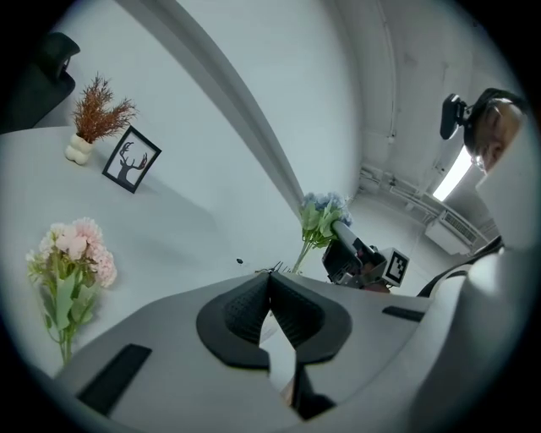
> At what distance from the camera does the point at [375, 139] appear? Answer in inches. Just the number.
57.7
> How far does the camera sit from the point at [363, 246]? Answer in inches. Just the number.
8.2
> For this image, determine the depth of the point at [166, 276]. Answer in inches. Just the number.
9.6
> Camera distance of the point at [289, 117]? Answer in inches. Just the number.
30.0
> Tell me how far into the scene the point at [363, 121] sits, measured from the camera. Answer in inches. Just the number.
54.2
> Which is closer to where the photo was taken from, the point at [286, 122] or the point at [291, 228]?
point at [286, 122]
